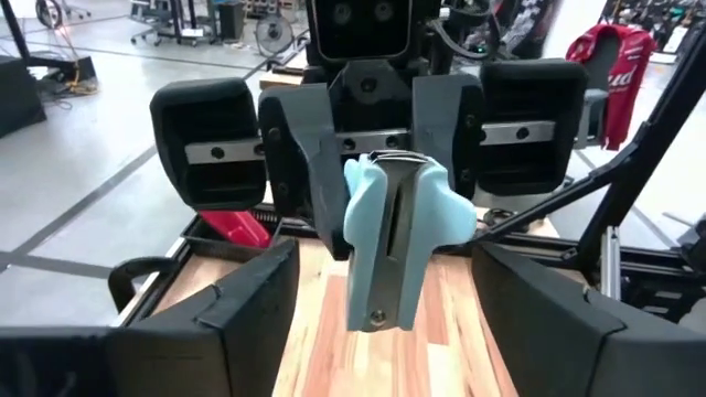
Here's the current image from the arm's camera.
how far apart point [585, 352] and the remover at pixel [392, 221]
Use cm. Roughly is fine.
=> 5 cm.
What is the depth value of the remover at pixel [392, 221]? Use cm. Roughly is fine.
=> 9 cm.
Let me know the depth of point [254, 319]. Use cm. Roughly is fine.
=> 7 cm.
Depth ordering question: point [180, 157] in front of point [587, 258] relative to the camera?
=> Yes.
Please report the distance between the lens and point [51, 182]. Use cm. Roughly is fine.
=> 228 cm.
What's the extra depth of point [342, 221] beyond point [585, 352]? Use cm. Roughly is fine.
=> 4 cm.
